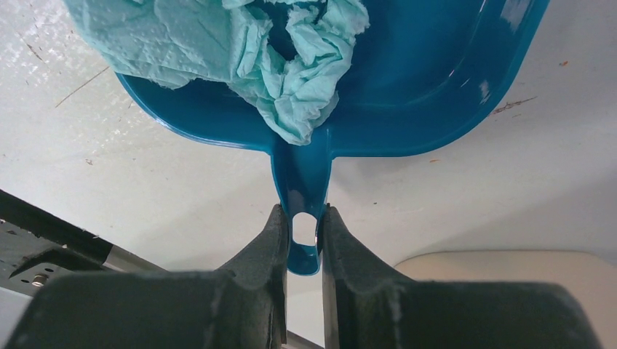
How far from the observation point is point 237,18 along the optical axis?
87 millimetres

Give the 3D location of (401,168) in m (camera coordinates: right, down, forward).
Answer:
(0.049, -0.003, 0.168)

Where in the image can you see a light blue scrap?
[241,43]

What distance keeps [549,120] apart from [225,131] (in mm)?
144

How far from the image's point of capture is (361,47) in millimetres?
108

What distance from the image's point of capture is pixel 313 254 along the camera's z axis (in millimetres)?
145

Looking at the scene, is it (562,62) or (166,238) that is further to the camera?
(166,238)

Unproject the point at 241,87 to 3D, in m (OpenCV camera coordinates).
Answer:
(-0.022, -0.028, 0.100)

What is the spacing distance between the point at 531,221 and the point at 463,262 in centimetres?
5.1

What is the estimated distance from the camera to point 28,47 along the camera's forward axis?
4.89 inches

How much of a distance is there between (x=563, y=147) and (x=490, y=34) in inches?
3.92

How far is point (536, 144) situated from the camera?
153 mm

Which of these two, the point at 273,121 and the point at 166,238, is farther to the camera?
the point at 166,238

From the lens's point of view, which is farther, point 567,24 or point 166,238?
point 166,238

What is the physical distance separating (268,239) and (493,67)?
0.085 metres

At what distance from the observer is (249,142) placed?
105mm

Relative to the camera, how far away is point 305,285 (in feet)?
0.914

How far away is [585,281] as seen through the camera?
0.209 meters
